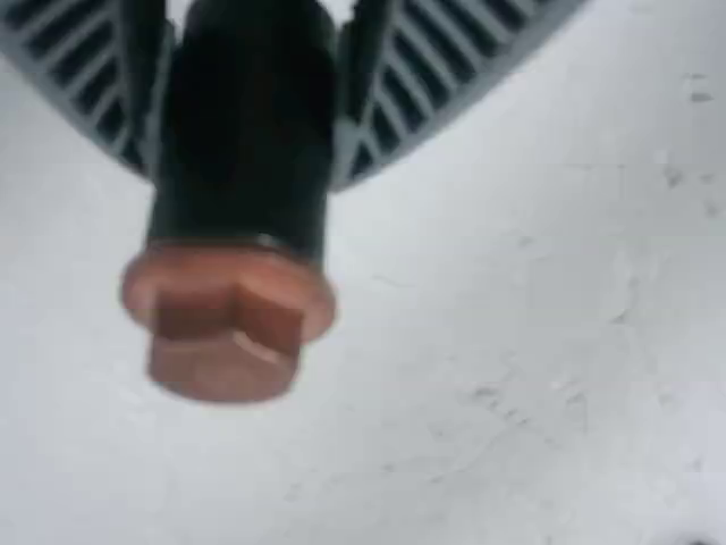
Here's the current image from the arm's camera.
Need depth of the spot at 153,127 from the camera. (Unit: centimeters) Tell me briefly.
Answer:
11.3 centimetres from the camera.
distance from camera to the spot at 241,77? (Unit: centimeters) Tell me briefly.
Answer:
About 11.0 centimetres.
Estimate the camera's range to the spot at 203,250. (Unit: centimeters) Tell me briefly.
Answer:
Roughly 9.4 centimetres.
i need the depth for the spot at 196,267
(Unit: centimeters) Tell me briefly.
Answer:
Roughly 9.4 centimetres.
